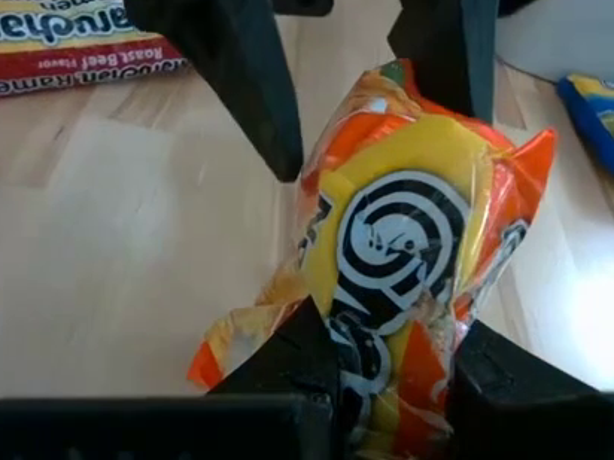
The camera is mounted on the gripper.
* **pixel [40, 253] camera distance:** 7.2 inches
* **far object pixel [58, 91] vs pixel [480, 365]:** pixel [58, 91]
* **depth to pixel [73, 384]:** 6.3 inches
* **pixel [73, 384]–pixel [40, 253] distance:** 2.0 inches
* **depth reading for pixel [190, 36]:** 5.2 inches
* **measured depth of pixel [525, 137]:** 12.5 inches
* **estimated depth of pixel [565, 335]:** 8.9 inches
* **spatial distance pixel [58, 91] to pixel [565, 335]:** 10.5 inches
